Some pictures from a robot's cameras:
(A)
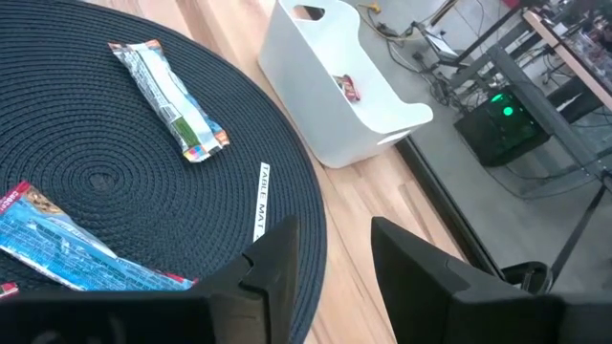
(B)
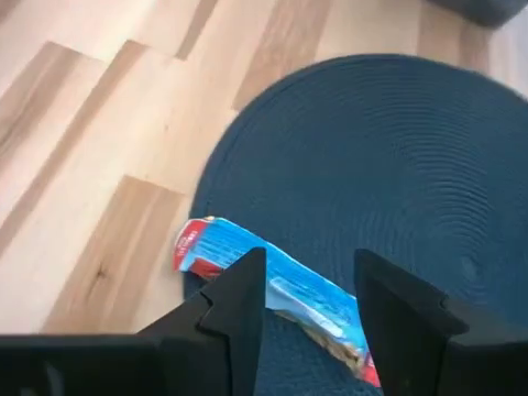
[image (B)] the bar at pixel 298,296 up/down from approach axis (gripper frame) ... 0.058 m down
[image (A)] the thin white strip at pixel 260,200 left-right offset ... 0.053 m to the left
